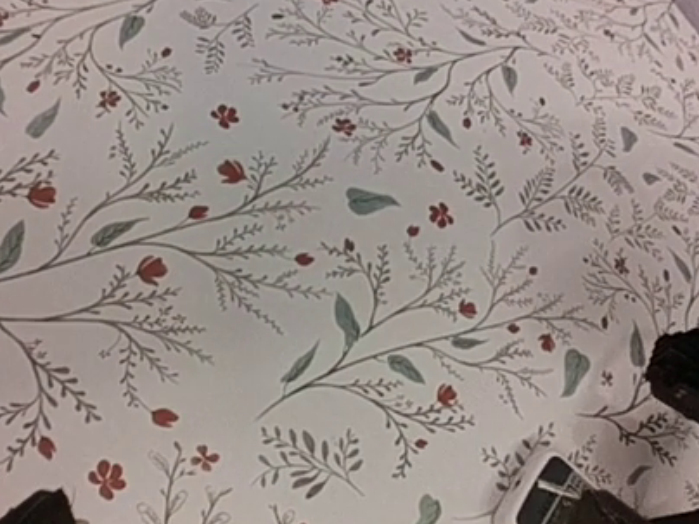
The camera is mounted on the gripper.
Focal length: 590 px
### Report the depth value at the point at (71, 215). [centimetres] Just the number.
28.2

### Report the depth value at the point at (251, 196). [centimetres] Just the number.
31.9

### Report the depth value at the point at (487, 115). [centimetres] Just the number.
40.6

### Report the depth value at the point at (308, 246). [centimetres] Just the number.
31.6

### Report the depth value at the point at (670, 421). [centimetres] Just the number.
34.2

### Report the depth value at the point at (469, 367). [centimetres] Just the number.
31.5

